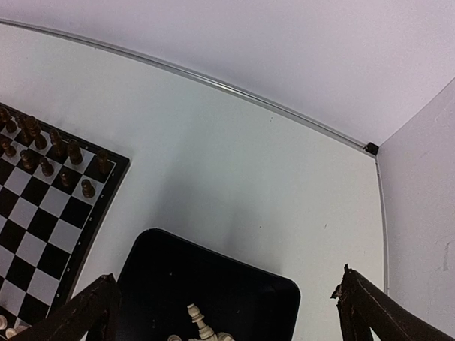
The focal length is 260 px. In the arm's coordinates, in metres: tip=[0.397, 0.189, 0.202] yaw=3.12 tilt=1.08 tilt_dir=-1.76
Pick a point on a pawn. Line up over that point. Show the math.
Pawn: pixel (88, 188)
Spot straight below the gripper: (174, 305)
Gap right in the picture ~ -0.111 m
Gap up in the picture ~ 0.114 m
Picture right, in the arm's axes = (cos(yaw), sin(yaw)) = (cos(3.12), sin(3.12)) = (-1.000, 0.022)
Picture up, in the arm's axes = (-sin(yaw), cos(yaw)) = (-0.022, -1.000)
Move = gap right * picture right + gap up * picture up = -0.111 * (-1.000, 0.022) + 0.114 * (-0.022, -1.000) = (0.108, -0.116) m
Target = tip + move = (0.397, 0.189) + (0.108, -0.116) = (0.505, 0.073) m
Distance to move = sqrt(0.108**2 + (-0.116)**2) = 0.158 m
Lined up to begin with (within 0.02 m)? 0.158 >= 0.02, so no
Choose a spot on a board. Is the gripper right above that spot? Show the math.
Board: pixel (46, 224)
Spot straight below the gripper: (174, 305)
Gap right in the picture ~ -0.158 m
Gap up in the picture ~ 0.069 m
Picture right, in the arm's axes = (cos(yaw), sin(yaw)) = (cos(3.12), sin(3.12)) = (-1.000, 0.022)
Picture up, in the arm's axes = (-sin(yaw), cos(yaw)) = (-0.022, -1.000)
Move = gap right * picture right + gap up * picture up = -0.158 * (-1.000, 0.022) + 0.069 * (-0.022, -1.000) = (0.156, -0.072) m
Target = tip + move = (0.397, 0.189) + (0.156, -0.072) = (0.553, 0.117) m
Distance to move = sqrt(0.156**2 + (-0.072)**2) = 0.172 m
Lined up (within 0.02 m)? 0.172 >= 0.02, so no
